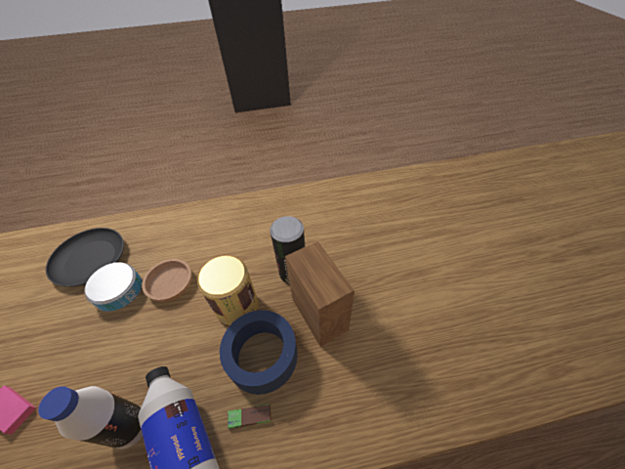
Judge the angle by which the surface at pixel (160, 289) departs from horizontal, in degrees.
0°.
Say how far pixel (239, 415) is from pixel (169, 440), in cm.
9.5 cm.
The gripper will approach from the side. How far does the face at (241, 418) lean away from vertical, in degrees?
90°.
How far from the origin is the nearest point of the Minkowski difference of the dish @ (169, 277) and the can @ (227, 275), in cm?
6.4 cm.
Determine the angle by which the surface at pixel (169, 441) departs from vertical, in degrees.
87°.
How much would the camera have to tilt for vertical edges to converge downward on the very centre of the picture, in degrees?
40°.
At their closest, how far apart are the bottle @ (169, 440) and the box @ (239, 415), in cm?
2.7 cm.
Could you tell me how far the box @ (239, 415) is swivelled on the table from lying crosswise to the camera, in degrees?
8°.
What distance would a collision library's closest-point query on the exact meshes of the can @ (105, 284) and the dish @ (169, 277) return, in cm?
0.8 cm.
